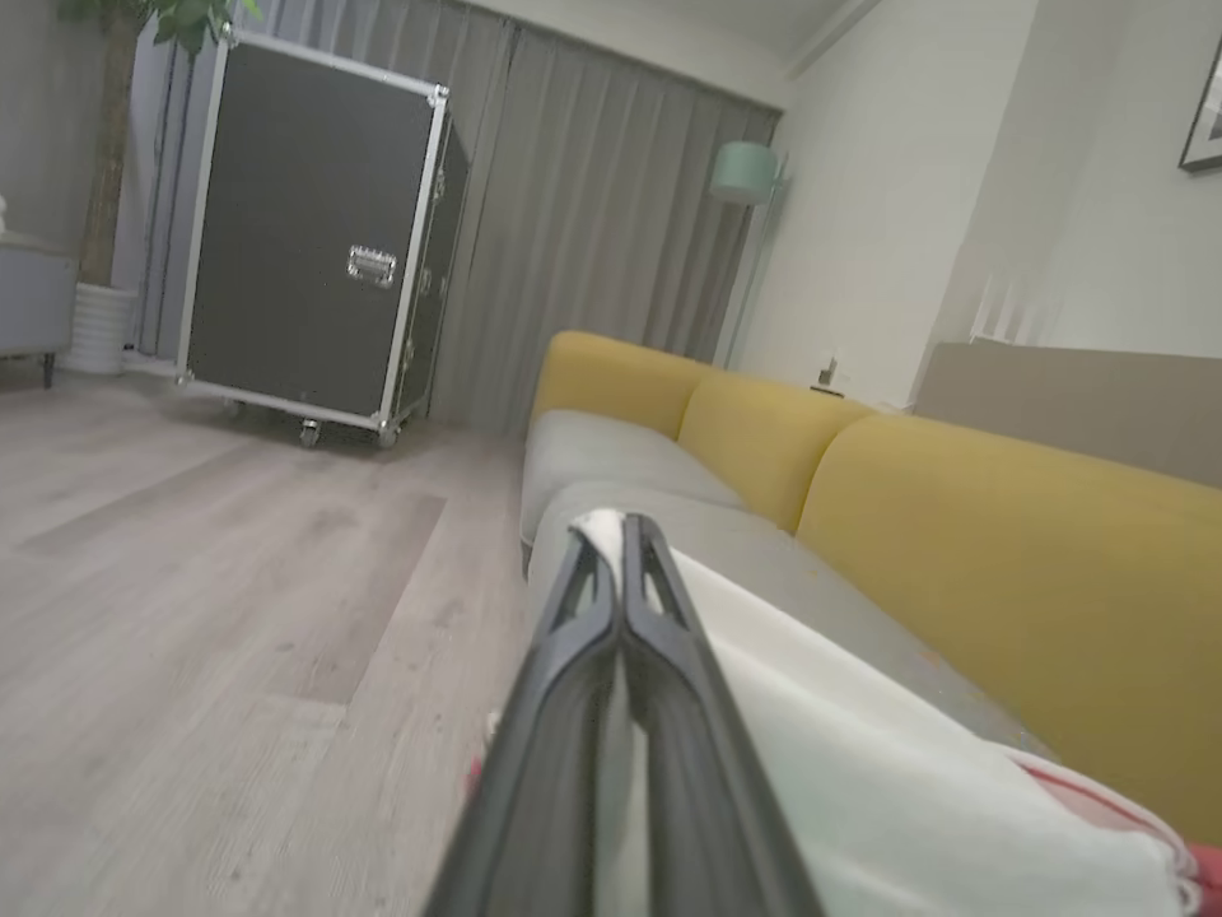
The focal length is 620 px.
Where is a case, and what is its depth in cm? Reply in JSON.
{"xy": [308, 229], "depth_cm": 206.7}
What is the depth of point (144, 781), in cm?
74.3
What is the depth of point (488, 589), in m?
1.52
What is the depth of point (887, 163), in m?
2.07
